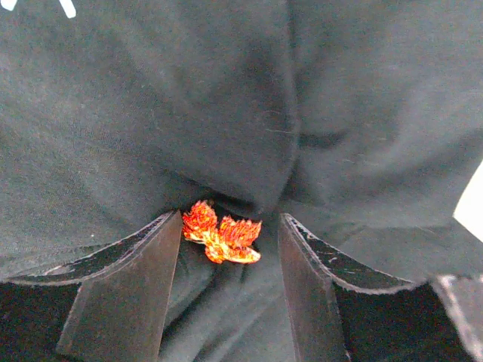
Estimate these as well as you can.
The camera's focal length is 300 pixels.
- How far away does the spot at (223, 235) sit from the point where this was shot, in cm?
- Around 15.0 centimeters.
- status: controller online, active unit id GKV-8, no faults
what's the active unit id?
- the active unit id is GKV-8.
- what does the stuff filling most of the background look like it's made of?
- it looks like soft, wrinkled fabric.
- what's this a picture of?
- it shows two dark gripper fingers on either side of a small, bright orange-red object on a rumpled dark cloth.
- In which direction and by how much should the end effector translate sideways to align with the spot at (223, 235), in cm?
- Left by 0.3 centimeters.
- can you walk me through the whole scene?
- a crumpled dark grey cloth fills most of the view, with a bit of something white at the right edge and small white bits at the top left. two dark gripper fingers reach in from the bottom, and a small bright orange-red thing with an uneven shape sits between their tips.
